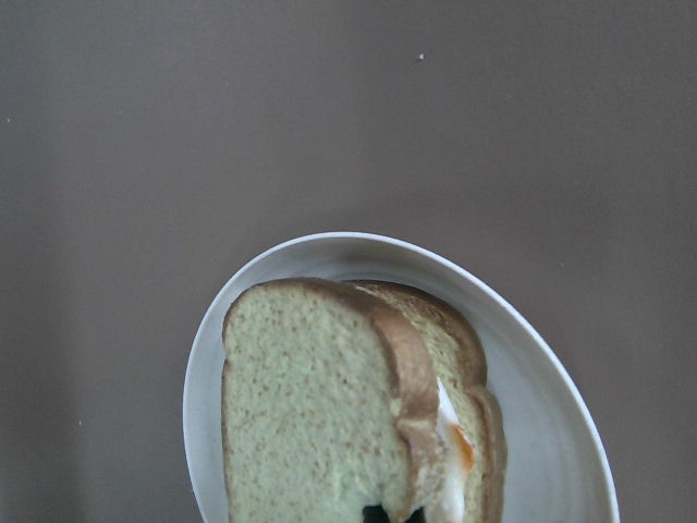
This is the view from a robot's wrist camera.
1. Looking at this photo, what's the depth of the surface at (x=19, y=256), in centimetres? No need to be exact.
40 centimetres
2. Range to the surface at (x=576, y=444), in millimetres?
178 millimetres
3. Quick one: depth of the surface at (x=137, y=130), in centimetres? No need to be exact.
31 centimetres
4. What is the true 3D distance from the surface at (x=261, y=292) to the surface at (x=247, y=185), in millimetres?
105 millimetres
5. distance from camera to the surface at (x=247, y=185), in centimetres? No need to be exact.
26 centimetres
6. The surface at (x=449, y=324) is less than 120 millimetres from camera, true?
no
